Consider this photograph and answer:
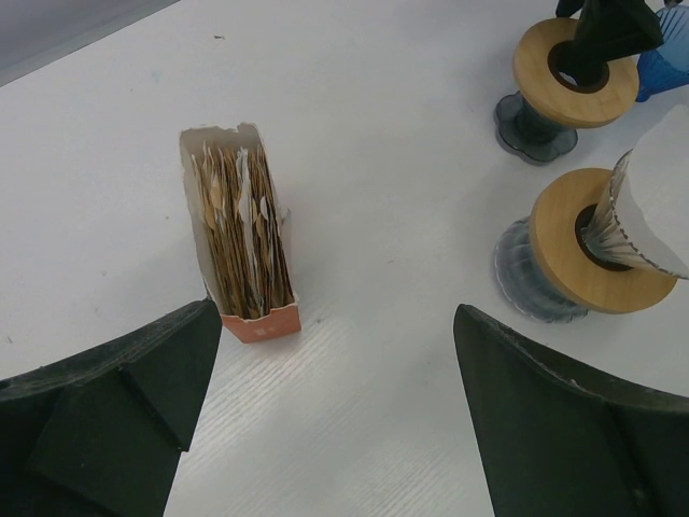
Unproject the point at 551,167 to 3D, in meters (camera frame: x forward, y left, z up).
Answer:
(0.466, -0.225, 0.106)

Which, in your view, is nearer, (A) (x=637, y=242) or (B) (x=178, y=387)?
(B) (x=178, y=387)

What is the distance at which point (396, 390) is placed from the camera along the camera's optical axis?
1.238 ft

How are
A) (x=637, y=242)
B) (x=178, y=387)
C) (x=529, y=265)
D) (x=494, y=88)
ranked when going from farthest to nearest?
1. (x=494, y=88)
2. (x=529, y=265)
3. (x=637, y=242)
4. (x=178, y=387)

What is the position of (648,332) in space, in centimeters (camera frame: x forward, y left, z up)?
(41.6, -29.9, -7.0)

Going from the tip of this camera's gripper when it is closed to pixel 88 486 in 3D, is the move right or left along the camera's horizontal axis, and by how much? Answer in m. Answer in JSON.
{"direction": "left", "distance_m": 0.043}

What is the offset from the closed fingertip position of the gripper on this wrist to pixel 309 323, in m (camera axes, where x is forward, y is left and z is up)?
(0.239, 0.032, -0.040)

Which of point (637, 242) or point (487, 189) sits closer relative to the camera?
point (637, 242)

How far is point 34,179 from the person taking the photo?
0.405 metres

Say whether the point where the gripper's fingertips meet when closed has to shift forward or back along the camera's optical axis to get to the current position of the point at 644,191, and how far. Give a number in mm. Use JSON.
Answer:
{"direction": "forward", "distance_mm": 90}

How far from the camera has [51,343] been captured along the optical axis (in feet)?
1.188

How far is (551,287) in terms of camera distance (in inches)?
14.00

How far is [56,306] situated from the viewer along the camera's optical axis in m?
0.372

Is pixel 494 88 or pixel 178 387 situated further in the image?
pixel 494 88

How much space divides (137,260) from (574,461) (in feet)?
1.314

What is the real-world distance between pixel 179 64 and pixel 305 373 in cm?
36.1

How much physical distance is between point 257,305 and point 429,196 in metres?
0.217

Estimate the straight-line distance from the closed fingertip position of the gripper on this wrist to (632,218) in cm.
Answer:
20.0

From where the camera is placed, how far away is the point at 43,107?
43.0 centimetres

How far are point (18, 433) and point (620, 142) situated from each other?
1.911 feet

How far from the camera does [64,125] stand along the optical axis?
426mm

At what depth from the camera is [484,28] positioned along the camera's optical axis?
1.705ft

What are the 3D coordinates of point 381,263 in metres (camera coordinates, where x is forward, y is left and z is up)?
(0.413, -0.032, -0.001)

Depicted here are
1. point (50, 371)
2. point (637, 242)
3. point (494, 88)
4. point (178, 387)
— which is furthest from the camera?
point (494, 88)

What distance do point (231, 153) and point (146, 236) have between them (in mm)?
153

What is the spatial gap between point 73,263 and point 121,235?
4.8 cm

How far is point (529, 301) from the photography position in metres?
0.386
